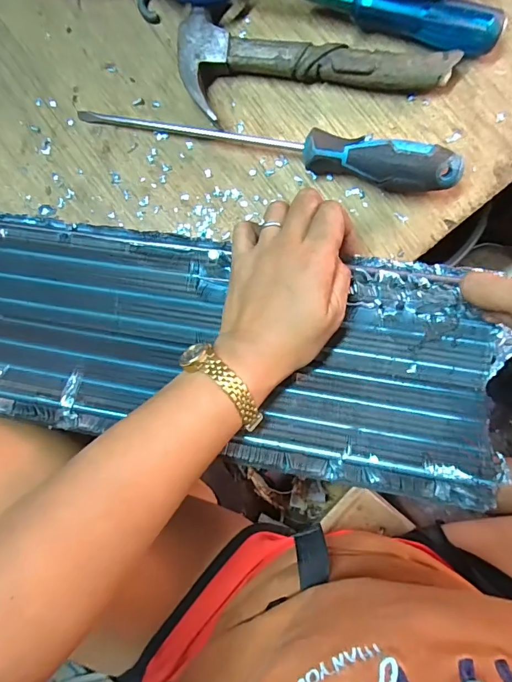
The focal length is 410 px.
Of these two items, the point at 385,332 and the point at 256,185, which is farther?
the point at 256,185

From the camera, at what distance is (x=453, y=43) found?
288mm

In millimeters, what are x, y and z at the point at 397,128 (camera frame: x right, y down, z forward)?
(108, -162, 314)

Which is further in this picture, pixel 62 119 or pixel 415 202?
pixel 62 119

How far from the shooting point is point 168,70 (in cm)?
33.7

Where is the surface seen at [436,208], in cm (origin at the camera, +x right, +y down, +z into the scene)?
(13.7, -10.1, 31.4)

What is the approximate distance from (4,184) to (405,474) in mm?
407

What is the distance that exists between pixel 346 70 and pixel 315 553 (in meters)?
0.356

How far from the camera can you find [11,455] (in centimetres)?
30.2

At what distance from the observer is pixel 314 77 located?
308 millimetres

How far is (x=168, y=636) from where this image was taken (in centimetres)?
34.4

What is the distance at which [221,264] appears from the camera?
0.317 m

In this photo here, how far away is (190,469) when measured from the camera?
0.790ft

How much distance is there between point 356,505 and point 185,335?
33.6cm

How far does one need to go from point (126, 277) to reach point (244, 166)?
0.431 feet

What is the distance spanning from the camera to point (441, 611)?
7.90 inches

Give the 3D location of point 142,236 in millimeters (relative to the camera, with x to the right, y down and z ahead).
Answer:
(-90, -83, 326)

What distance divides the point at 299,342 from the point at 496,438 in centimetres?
52.6

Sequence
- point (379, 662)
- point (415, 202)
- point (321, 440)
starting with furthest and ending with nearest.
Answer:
1. point (415, 202)
2. point (321, 440)
3. point (379, 662)

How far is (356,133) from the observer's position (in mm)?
319

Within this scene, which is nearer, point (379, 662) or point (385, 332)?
point (379, 662)

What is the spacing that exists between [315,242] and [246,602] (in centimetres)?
29.1

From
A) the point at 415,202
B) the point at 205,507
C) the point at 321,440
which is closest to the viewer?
the point at 321,440
